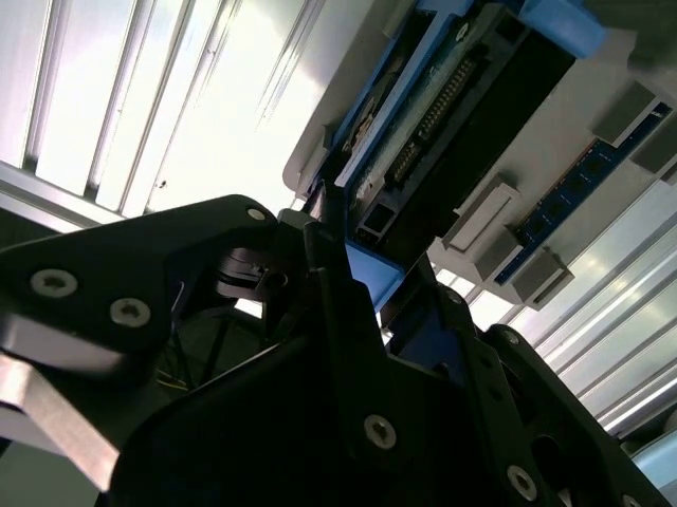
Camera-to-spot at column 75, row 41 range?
23.7 cm

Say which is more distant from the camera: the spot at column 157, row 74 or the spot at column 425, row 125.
The spot at column 157, row 74

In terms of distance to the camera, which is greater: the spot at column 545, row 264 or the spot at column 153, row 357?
The spot at column 545, row 264

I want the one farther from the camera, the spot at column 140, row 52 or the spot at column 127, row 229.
The spot at column 140, row 52

